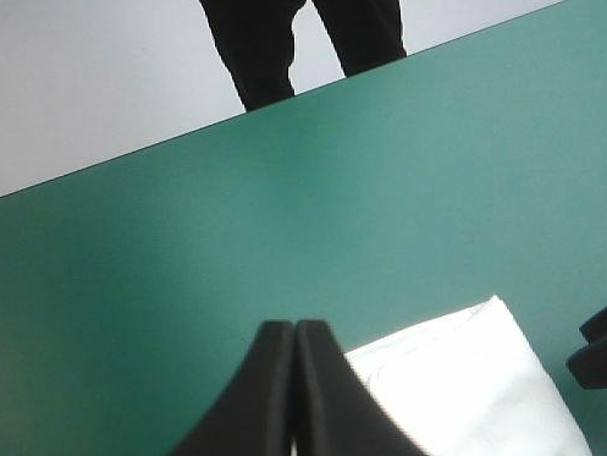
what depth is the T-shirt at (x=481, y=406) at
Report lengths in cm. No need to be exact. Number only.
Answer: 49
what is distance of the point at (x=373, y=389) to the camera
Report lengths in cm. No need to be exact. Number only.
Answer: 50
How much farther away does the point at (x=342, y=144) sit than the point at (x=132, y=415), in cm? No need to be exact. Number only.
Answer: 14
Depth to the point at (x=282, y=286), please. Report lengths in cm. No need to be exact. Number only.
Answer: 57
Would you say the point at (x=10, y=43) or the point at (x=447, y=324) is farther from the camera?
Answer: point at (x=10, y=43)
